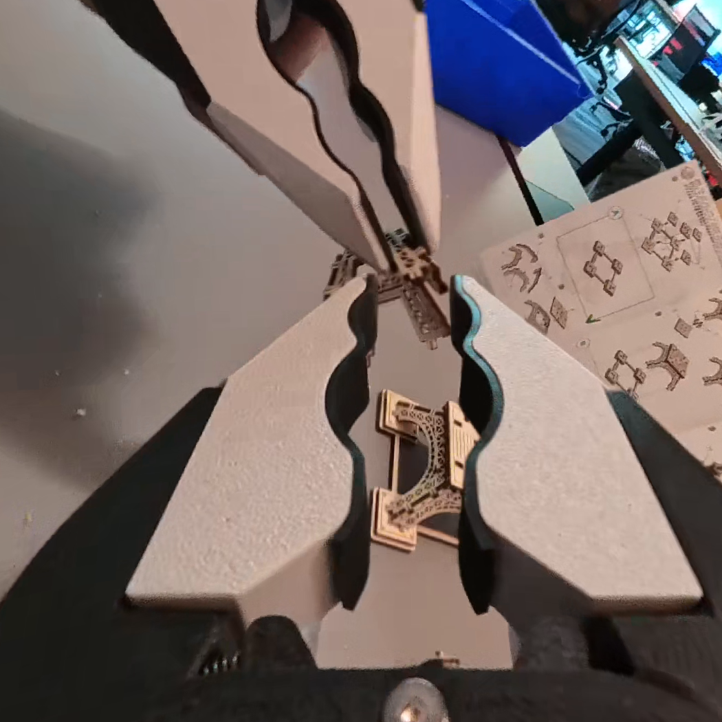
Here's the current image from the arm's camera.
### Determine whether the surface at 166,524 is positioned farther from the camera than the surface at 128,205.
No

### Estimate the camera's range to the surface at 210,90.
About 14.2 cm

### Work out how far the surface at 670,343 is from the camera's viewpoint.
About 35.2 cm

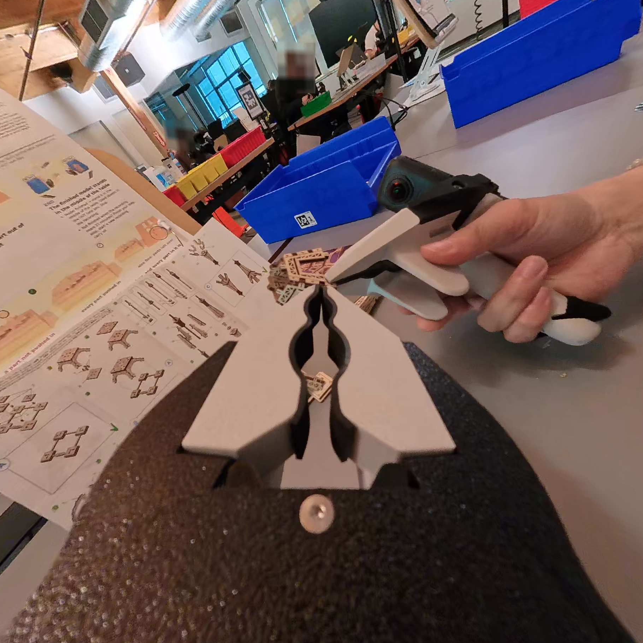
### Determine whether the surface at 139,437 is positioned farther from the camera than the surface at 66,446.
No

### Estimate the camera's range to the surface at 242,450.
About 6.4 cm

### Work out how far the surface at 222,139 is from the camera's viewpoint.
About 407.7 cm

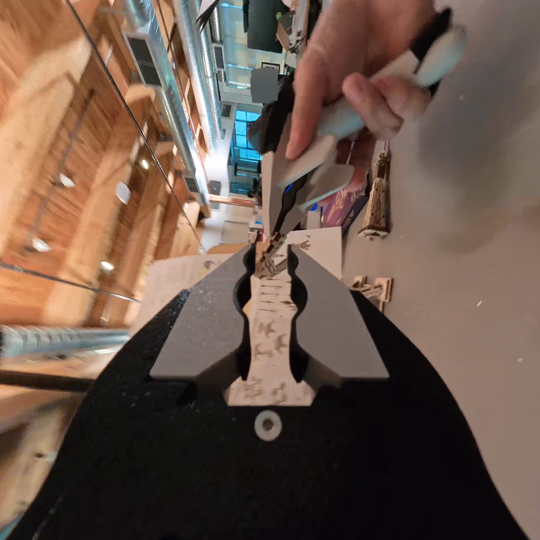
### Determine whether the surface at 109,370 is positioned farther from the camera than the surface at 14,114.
No

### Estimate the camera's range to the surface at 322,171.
About 18.9 cm

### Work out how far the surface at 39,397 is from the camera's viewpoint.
About 215.8 cm

